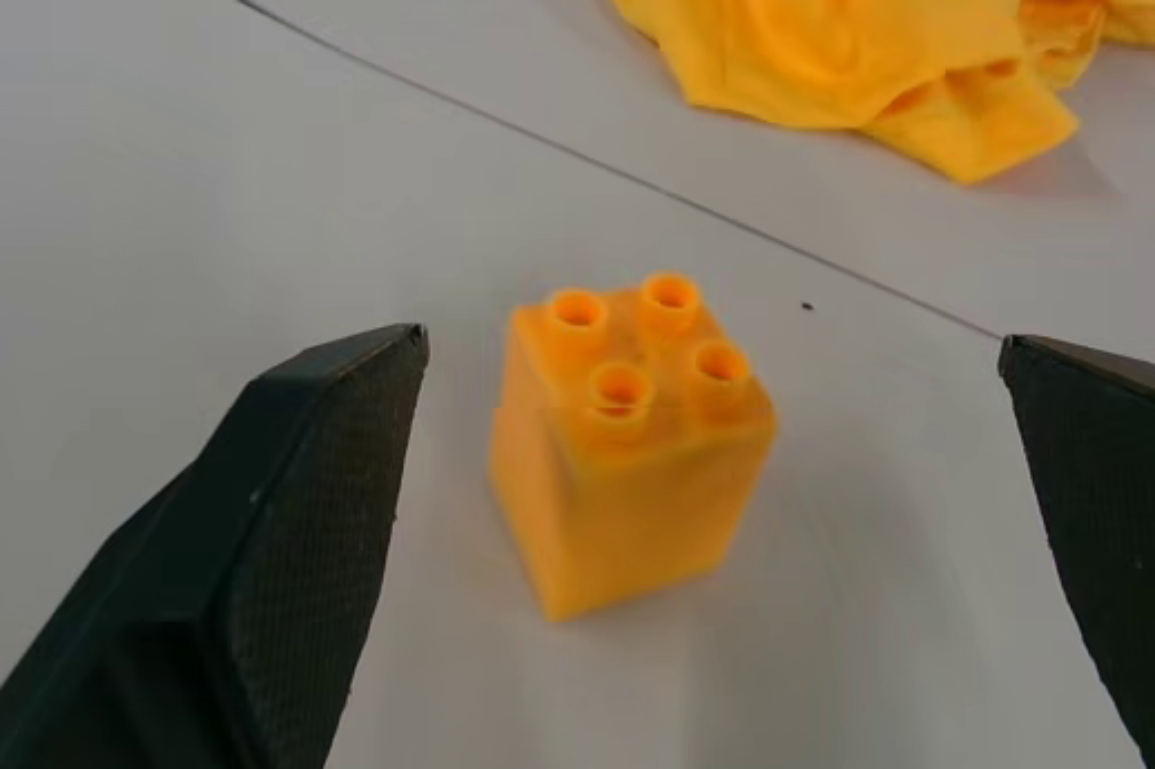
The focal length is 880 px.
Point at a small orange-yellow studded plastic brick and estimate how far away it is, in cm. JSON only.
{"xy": [632, 433], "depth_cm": 12.5}
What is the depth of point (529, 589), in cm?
14.3
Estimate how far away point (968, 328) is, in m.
0.212
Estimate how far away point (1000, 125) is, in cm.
27.5
